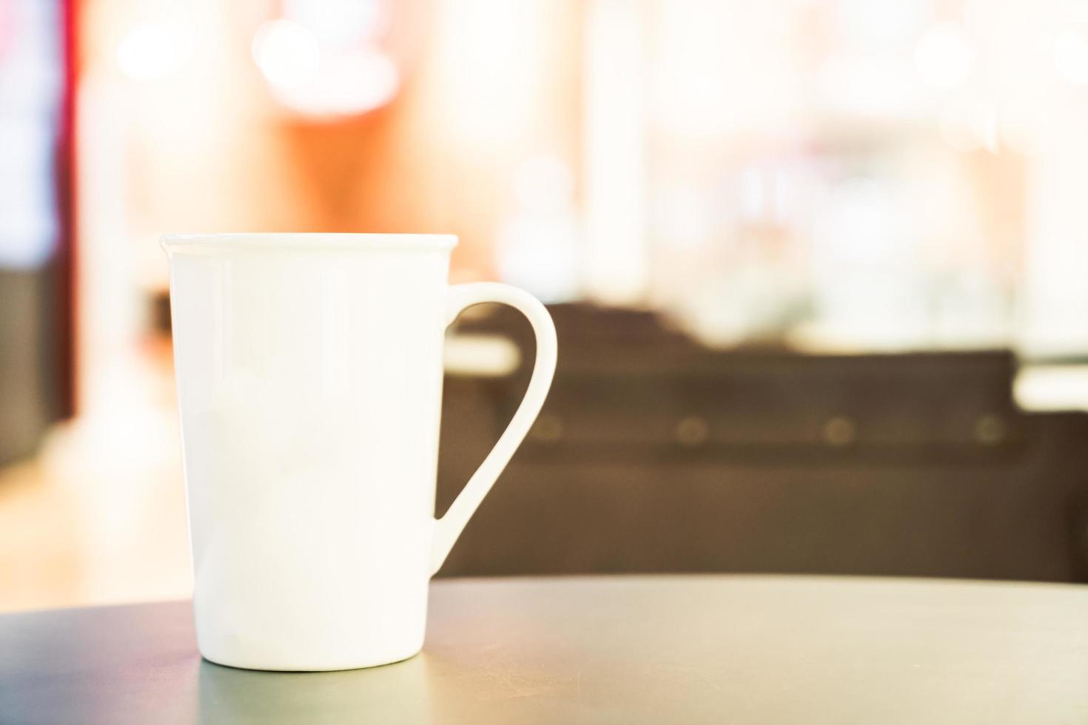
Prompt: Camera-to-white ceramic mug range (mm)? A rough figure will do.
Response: Approx. 544 mm

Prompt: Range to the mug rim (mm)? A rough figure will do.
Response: Approx. 539 mm

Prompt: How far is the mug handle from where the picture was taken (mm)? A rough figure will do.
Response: Approx. 574 mm

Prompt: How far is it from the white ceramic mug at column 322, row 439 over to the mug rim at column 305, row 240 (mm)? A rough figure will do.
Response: Approx. 58 mm

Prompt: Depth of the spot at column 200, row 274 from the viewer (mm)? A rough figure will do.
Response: Approx. 549 mm

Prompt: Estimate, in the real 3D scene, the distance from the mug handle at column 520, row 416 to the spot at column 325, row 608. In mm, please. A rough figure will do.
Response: Approx. 84 mm

